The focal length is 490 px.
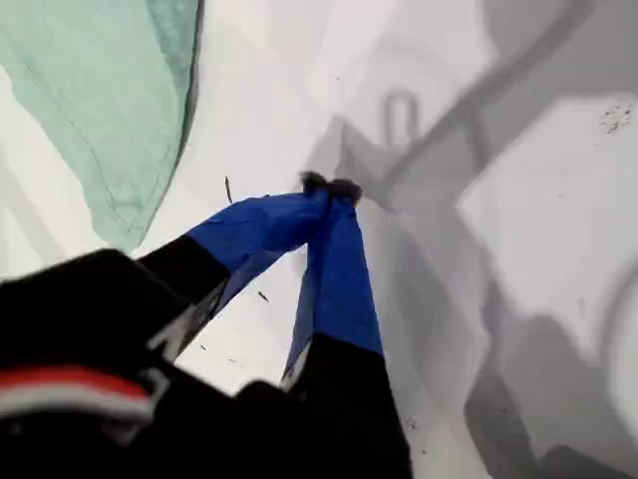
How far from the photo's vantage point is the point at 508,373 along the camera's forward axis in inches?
6.75

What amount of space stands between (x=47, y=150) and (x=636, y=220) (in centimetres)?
34.9

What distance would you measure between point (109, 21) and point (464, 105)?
0.20 m

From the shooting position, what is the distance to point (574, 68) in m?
0.14

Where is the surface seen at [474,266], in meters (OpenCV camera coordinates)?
(0.055, 0.010, 0.172)

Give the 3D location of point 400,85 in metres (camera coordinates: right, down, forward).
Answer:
(0.030, -0.055, 0.175)

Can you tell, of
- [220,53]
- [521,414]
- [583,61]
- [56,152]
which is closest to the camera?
[583,61]

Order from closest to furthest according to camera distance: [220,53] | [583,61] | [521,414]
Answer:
[583,61] < [521,414] < [220,53]

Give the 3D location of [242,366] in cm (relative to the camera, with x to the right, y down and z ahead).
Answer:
(-3.9, 6.7, 26.0)

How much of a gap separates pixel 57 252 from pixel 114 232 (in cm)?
8.7

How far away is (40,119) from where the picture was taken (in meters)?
0.34

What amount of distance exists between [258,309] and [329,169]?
0.276 feet

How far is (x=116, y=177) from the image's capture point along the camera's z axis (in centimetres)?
29.8

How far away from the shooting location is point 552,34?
14.2cm

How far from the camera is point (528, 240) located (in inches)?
6.24

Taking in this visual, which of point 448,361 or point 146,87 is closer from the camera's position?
point 448,361

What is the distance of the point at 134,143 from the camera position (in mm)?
279

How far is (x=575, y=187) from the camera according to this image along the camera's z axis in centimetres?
14.7

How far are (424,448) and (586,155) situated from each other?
0.418ft

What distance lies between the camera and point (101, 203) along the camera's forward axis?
31.4cm

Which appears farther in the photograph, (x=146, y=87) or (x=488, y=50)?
(x=146, y=87)

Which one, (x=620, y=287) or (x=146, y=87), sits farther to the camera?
(x=146, y=87)

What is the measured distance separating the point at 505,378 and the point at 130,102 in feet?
0.77
